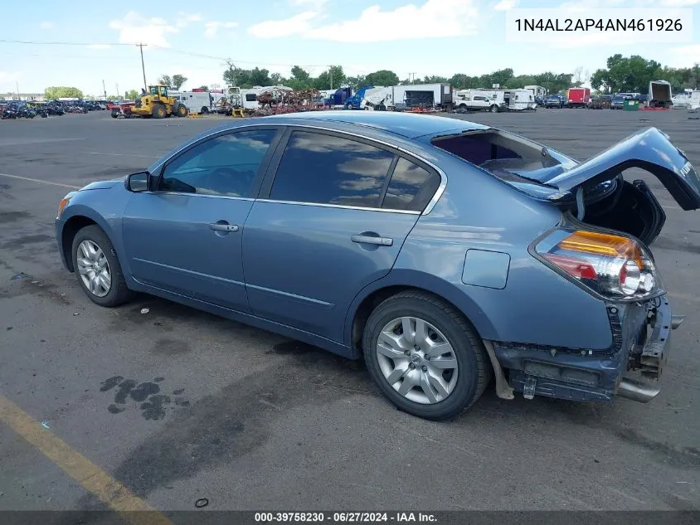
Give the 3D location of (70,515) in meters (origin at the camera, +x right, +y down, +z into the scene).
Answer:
(-1.21, 1.10, 2.49)

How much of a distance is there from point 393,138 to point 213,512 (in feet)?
7.05

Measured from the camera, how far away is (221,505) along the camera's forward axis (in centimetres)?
255

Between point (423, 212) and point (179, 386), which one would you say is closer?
point (423, 212)

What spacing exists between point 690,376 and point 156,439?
10.6 ft

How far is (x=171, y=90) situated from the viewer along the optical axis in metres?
64.0

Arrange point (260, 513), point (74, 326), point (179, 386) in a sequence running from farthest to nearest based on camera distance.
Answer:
1. point (74, 326)
2. point (179, 386)
3. point (260, 513)

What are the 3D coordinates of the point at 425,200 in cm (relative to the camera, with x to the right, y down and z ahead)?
(40, -33, 306)

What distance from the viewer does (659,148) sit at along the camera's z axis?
2.86 metres

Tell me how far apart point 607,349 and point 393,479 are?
3.81 ft

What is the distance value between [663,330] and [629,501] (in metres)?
0.96

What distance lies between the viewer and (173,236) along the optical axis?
409cm

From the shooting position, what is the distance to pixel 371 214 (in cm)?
319

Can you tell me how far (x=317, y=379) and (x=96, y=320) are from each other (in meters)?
2.13

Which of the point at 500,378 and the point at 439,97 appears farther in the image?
the point at 439,97

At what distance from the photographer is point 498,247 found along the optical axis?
278cm

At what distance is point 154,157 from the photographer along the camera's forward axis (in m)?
16.3

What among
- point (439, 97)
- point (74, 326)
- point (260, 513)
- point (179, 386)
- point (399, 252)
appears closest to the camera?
point (260, 513)

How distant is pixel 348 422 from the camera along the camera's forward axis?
3.18 m

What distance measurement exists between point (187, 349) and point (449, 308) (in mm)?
2097

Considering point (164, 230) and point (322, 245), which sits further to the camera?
point (164, 230)

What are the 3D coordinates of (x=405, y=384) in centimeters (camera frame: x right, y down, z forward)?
(31, 68, 319)

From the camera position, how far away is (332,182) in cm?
345
